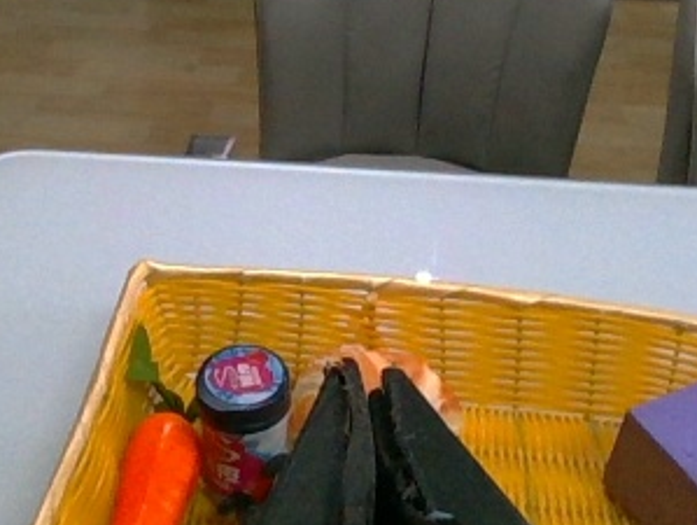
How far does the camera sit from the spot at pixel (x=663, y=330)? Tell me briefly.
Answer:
It's 56.8cm away.
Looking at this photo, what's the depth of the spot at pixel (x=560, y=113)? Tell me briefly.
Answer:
Looks like 108.3cm.
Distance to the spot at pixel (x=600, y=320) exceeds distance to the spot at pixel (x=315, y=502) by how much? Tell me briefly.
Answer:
Close to 48.9cm.
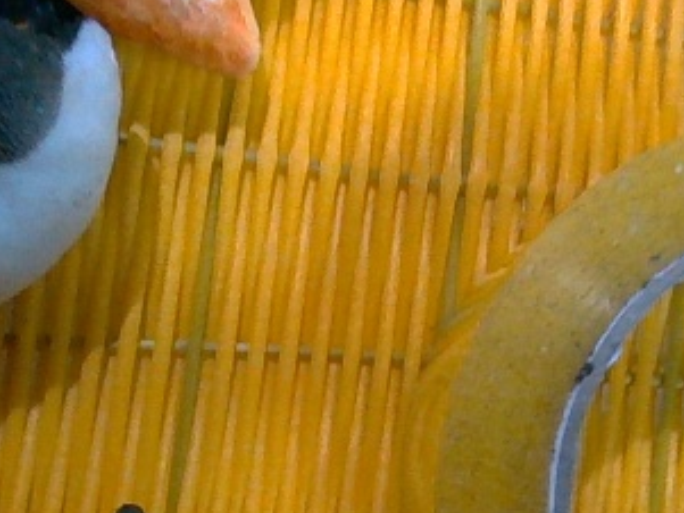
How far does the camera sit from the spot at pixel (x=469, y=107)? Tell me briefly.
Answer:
It's 17.6cm away.
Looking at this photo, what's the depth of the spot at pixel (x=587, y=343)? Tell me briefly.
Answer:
Looks like 11.6cm.
